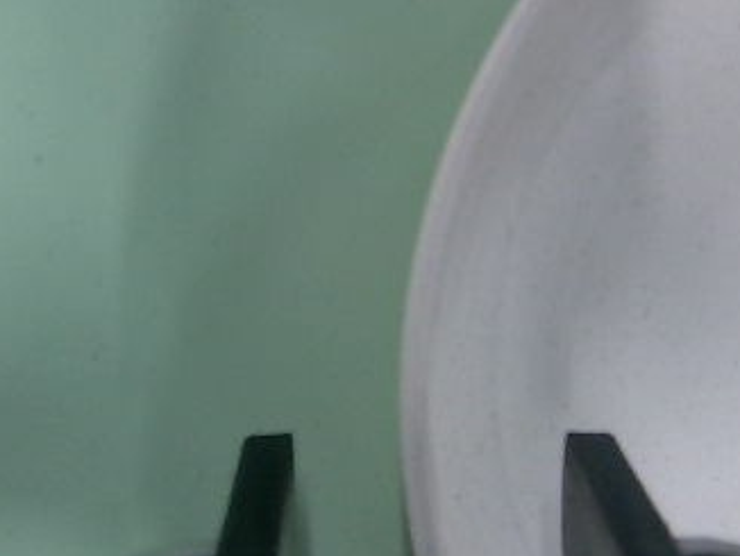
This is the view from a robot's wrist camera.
<question>If you measured from the camera, would the point at column 686, row 500 or the point at column 439, row 289 be closer? Answer in a sentence.</question>
<answer>Between the point at column 686, row 500 and the point at column 439, row 289, the lens is nearest to the point at column 439, row 289.</answer>
<question>Figure out whether the point at column 489, row 17 or the point at column 1, row 89 is nearer the camera. Answer in a sentence.</question>
<answer>The nearer to the camera, of the point at column 1, row 89 and the point at column 489, row 17, is the point at column 1, row 89.</answer>
<question>Next, the distance between the point at column 439, row 289 and the point at column 686, row 500. Answer in a sentence.</question>
<answer>The point at column 439, row 289 and the point at column 686, row 500 sit about 64mm from each other.</answer>
<question>Estimate the real-world distance between the point at column 1, row 89 and the point at column 509, row 352. Answer in a sentence.</question>
<answer>As the crow flies, the point at column 1, row 89 to the point at column 509, row 352 is 84mm.</answer>
<question>What is the depth value of the point at column 271, row 91? Answer in a sentence.</question>
<answer>Measured from the camera, the point at column 271, row 91 is 157mm away.</answer>
<question>Straight-line distance, the point at column 489, row 17 to the point at column 271, row 91? Answer in a sentence.</question>
<answer>Between the point at column 489, row 17 and the point at column 271, row 91, the distance is 38mm.</answer>
<question>What distance separates the point at column 436, row 10 from the camera? Answer in a sentence.</question>
<answer>Along the camera's viewing axis, the point at column 436, row 10 is 164mm out.</answer>
<question>From where this photo was taken, how far away is the point at column 509, row 352? Answer in a sentence.</question>
<answer>In this image, the depth of the point at column 509, row 352 is roughly 164mm.</answer>
